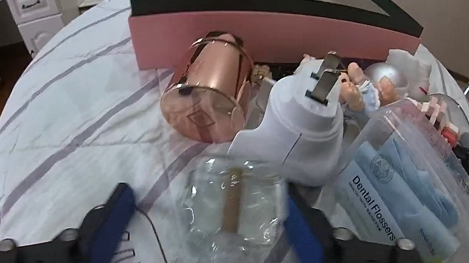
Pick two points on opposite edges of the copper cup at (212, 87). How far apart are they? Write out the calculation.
True size: about 4.2 cm
Edges: (177, 69), (247, 105)
Apparent size = sqrt((247 - 177)^2 + (105 - 69)^2) = 79 px
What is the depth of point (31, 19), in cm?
81.7
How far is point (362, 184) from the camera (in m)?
0.10
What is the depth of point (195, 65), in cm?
12.4
